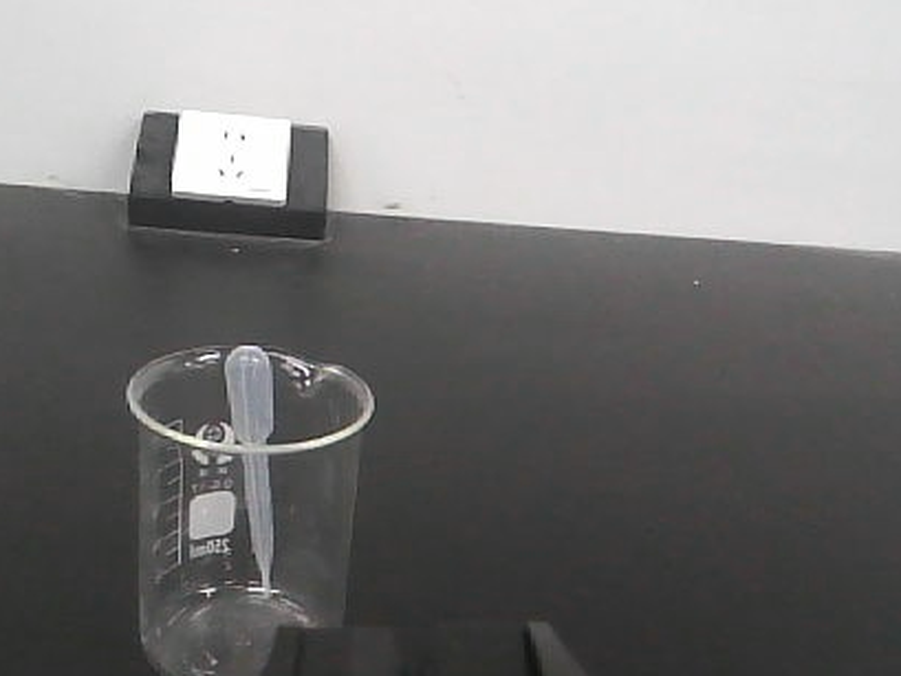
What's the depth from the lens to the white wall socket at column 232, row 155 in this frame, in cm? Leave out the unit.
83.5
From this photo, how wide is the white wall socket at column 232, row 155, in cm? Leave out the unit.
8.6
